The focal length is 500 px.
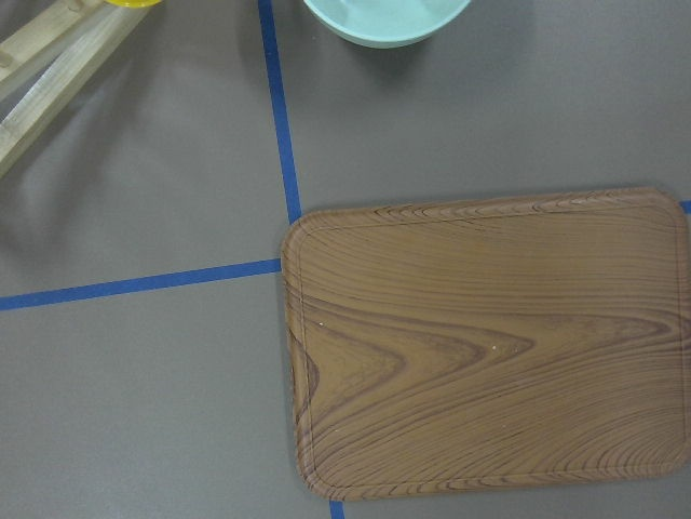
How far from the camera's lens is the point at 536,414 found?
373mm

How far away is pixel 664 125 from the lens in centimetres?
37.7

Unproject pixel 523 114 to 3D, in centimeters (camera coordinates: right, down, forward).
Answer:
(13.3, -11.1, 37.7)

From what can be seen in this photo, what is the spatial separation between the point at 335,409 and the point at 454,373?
0.092 m

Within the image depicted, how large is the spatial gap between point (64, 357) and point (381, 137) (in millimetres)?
293

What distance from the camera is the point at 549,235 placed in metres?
0.370

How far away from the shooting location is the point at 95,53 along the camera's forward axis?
0.362m

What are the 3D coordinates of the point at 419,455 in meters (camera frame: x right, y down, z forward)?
(0.055, 0.144, 0.375)

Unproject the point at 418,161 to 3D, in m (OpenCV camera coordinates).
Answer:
(0.054, -0.076, 0.378)

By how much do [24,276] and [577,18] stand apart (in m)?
0.461

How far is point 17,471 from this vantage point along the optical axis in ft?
1.263

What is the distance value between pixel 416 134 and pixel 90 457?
35.0 cm

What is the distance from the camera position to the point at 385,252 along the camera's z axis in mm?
370

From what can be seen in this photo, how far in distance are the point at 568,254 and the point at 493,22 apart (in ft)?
0.597

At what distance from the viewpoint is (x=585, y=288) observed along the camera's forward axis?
1.218ft

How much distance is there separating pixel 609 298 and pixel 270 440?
275 mm

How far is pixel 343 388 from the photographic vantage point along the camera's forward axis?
37.4 centimetres

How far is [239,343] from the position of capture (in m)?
0.382
